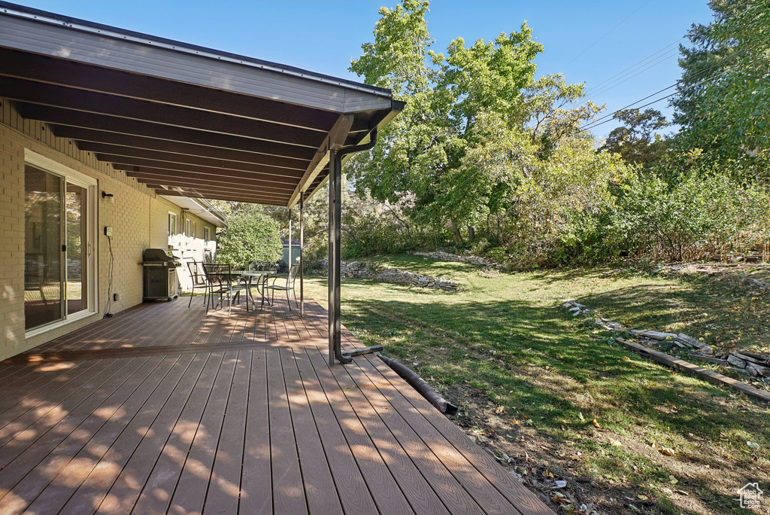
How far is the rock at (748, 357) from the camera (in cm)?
427.3
